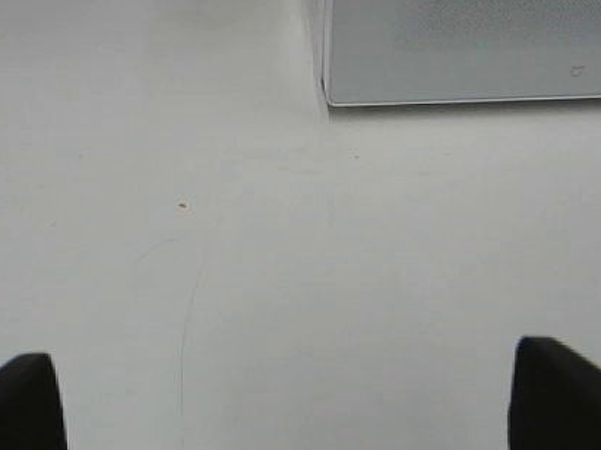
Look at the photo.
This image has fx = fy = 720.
Question: In the left-right direction, how far is the white microwave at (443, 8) from the fingers? I need it in inches. Roughly is fine. Digits only. Use signs: + is right.
Answer: 4

Question: Would the hand remain short of the white microwave following a 6 in forward move along its axis?
Answer: Yes.

Question: Am I supposed to move up or down in my camera frame to point at the white microwave?
Answer: up

